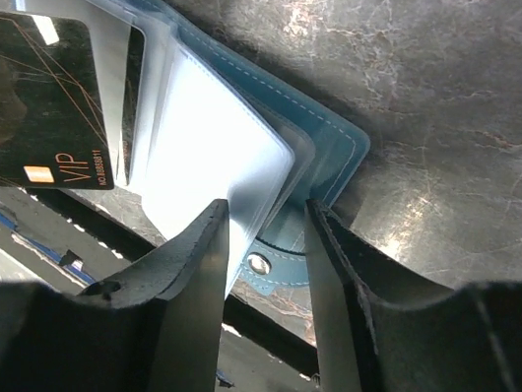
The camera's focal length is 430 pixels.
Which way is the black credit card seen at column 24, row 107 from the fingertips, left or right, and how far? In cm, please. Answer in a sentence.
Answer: In the left-right direction, the black credit card seen at column 24, row 107 is displaced from the claw by 7.5 centimetres left.
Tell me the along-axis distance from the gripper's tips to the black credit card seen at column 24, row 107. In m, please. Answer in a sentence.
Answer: The approach-axis offset between the TCP and the black credit card seen at column 24, row 107 is 0.013 metres.
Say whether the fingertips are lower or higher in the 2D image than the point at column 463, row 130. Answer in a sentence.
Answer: The fingertips are lower in the 2D image.
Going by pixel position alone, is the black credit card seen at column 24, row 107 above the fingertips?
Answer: Yes.
